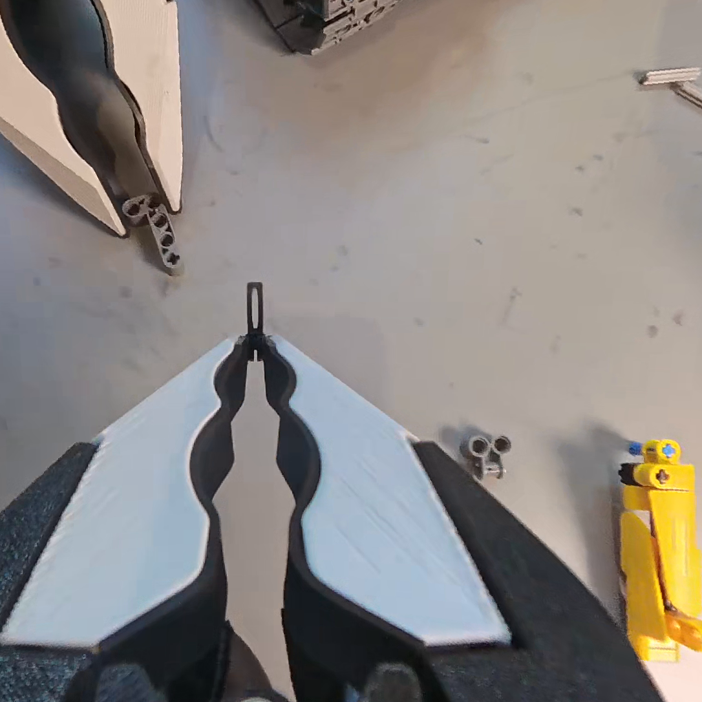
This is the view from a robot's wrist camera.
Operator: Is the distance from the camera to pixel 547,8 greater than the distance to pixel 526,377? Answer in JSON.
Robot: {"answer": true}
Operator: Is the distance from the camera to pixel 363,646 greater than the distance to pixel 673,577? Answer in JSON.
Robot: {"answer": false}
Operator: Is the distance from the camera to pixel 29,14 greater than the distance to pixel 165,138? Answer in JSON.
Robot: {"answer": true}
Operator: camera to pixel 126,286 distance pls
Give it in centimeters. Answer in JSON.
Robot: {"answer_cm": 18.4}
